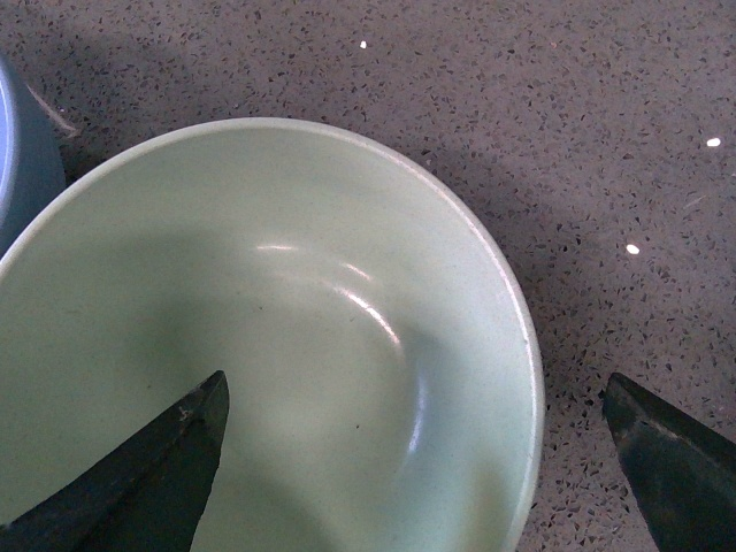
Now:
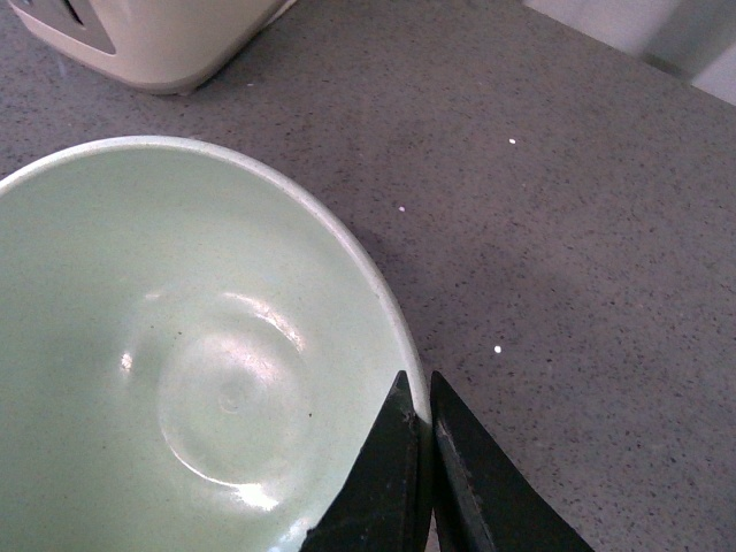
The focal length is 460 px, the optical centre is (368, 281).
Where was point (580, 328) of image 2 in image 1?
[466, 93]
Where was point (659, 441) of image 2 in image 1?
[606, 223]
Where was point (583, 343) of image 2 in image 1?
[474, 112]
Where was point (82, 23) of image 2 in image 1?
out of view
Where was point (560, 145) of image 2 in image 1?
out of view
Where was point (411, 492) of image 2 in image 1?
on the gripper
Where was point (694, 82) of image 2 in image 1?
out of view
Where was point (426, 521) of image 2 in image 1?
on the gripper
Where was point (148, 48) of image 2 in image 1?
out of view
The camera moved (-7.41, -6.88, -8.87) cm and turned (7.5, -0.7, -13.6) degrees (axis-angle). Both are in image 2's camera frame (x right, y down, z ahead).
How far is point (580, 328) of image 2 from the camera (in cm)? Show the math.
In image 1: (466, 93)
Lens distortion: small
With the camera's turn undone = (466, 93) rotated by (-7.5, 0.7, 13.6) degrees = (501, 186)
Disparity in y = 186 - 328 = -142 px
Pixels from centre = 186 - 281 = -95 px
Depth = (focal length × move down - pixels from centre × move ahead) / disparity = (460 × (-6.88) - (-95) × (-8.87)) / (-142) = (-3164.8 - 842.65) / (-142) = -4007.45 / (-142) = 28.2 cm
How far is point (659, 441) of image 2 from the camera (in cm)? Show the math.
In image 1: (606, 223)
Lens distortion: small
With the camera's turn undone = (606, 223) rotated by (-7.5, 0.7, 13.6) degrees = (613, 341)
Disparity in y = 341 - 441 = -100 px
Pixels from centre = 341 - 281 = 60 px
Depth = (focal length × move down - pixels from centre × move ahead) / disparity = (460 × (-6.88) - 60 × (-8.87)) / (-100) = (-3164.8 - (-532.2)) / (-100) = -2632.6 / (-100) = 26.3 cm
